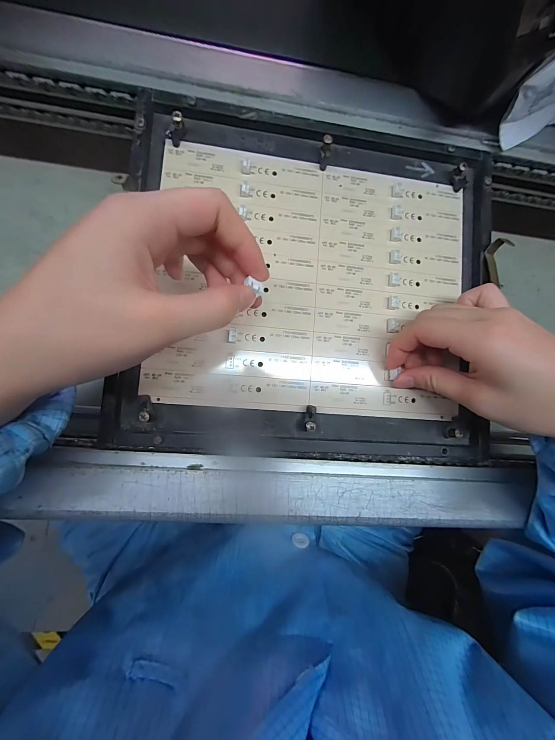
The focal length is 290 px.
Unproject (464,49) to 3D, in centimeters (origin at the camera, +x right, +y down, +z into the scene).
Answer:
(14.5, -24.9, 22.5)

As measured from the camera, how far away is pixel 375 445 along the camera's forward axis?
0.228 meters

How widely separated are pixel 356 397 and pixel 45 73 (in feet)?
1.152

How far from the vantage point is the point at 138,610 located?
0.712ft

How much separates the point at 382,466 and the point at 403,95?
321mm

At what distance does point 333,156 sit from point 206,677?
15.85 inches

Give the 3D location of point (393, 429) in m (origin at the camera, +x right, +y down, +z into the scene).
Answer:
(0.096, 0.049, 0.240)

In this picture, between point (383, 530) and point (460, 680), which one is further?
point (383, 530)

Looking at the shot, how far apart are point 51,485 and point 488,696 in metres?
0.325

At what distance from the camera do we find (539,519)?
0.229m

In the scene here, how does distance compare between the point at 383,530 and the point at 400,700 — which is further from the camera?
the point at 383,530

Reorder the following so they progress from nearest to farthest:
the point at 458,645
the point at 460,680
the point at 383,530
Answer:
1. the point at 460,680
2. the point at 458,645
3. the point at 383,530

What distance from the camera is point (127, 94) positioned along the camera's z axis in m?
0.232

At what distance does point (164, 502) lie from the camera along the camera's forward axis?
0.668ft

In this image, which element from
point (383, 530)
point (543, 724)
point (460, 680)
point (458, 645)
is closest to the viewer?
point (543, 724)

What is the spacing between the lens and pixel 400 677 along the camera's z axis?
198 mm

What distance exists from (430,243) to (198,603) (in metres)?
0.357

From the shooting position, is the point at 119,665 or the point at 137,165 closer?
the point at 119,665

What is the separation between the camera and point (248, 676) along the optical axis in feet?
0.664

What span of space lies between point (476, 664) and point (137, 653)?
242 mm

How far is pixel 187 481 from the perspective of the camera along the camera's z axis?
20.7cm

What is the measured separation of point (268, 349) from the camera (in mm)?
232

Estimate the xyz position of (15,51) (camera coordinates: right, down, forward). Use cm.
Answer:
(-19.5, -23.7, 21.5)
